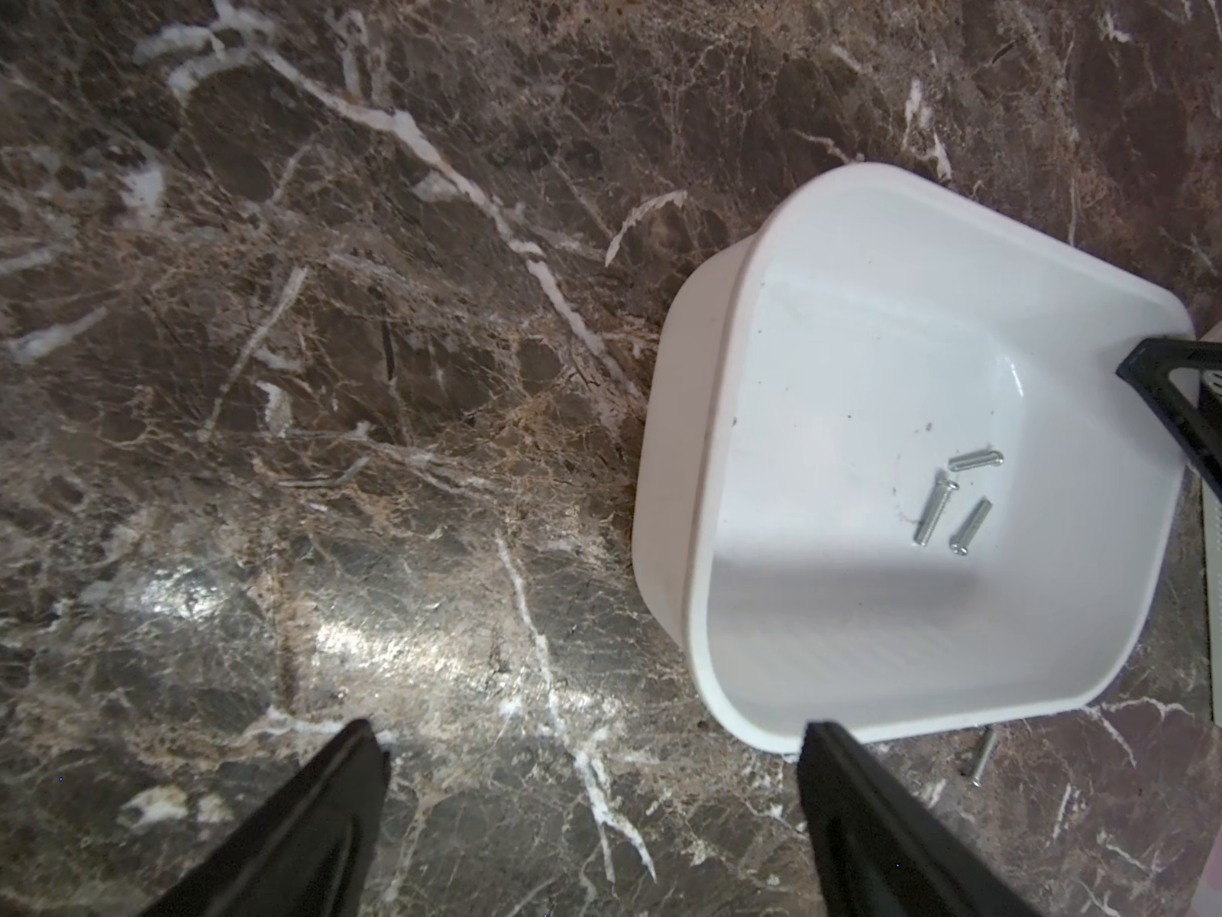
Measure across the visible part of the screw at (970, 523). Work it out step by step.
Actual size: about 3.2 cm
Endpoints: (955, 553), (985, 497)
Apparent size = sqrt((985 - 955)^2 + (553 - 497)^2) = 64 px
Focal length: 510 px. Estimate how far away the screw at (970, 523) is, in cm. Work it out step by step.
Distance = focal length * actual size / apparent size = 510 * 3.2 / 64 = 25.5 cm
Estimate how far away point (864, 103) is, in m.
0.215
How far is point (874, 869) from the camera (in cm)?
7.9
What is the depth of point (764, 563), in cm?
22.5
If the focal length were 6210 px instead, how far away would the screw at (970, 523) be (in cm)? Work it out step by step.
Distance = focal length * actual size / apparent size = 6210 * 3.2 / 64 = 310.5 cm
